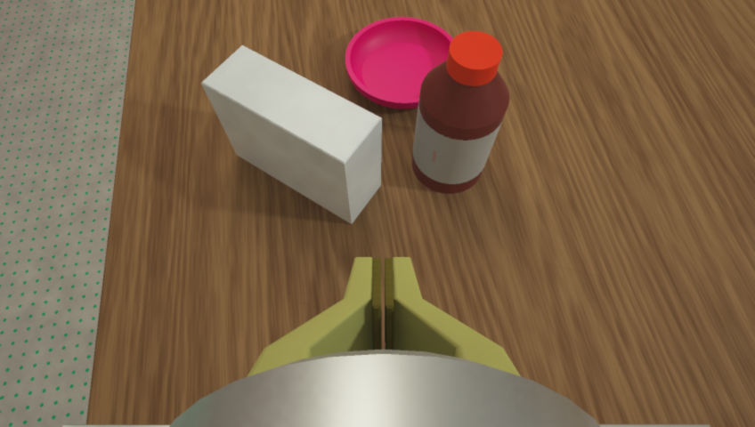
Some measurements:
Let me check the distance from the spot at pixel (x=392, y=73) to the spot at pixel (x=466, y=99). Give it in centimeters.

15.0 centimeters

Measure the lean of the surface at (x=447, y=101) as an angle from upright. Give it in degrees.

33 degrees

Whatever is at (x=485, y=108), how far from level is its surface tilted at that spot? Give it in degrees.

56 degrees

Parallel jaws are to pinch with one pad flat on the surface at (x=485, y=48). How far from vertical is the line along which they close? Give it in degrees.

0 degrees

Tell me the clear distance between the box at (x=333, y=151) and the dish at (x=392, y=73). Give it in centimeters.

5.8 centimeters

